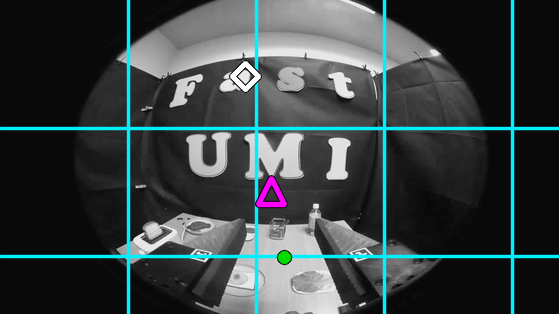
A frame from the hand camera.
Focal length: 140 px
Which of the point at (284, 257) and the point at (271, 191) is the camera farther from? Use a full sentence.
Between the point at (284, 257) and the point at (271, 191), the one lying at greater depth is the point at (271, 191).
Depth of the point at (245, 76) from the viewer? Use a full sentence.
The point at (245, 76) has a depth from the camera of 32.7 inches.
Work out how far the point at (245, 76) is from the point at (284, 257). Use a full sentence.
The point at (284, 257) lies at a distance from the point at (245, 76) of about 49.5 inches.
